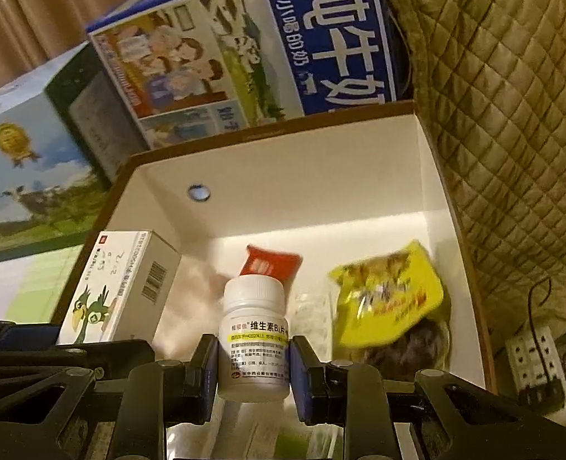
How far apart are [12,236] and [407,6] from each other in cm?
53.6

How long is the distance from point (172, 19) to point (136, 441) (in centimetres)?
35.6

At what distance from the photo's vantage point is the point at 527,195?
0.478 m

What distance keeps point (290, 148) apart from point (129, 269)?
0.185 metres

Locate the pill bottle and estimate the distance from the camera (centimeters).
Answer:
[254, 339], 13.2 centimeters

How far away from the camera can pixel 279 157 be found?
13.12 inches

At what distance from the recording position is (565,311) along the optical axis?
0.541 m

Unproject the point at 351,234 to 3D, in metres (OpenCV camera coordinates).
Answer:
(0.062, 0.004, 0.371)

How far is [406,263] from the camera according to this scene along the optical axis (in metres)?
0.297

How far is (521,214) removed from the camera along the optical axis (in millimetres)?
494

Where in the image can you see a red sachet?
(270,259)

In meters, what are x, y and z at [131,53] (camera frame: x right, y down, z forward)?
(-0.143, -0.173, 0.359)

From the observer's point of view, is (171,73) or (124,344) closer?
(124,344)

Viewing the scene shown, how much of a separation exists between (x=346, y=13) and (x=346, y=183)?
0.143 m

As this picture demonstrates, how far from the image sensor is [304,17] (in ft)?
1.025

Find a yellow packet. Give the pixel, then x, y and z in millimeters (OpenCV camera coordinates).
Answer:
(387, 300), at (72, 48, 278)

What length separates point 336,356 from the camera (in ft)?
0.849

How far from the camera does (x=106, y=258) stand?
7.37 inches

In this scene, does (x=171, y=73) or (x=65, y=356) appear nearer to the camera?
(x=65, y=356)
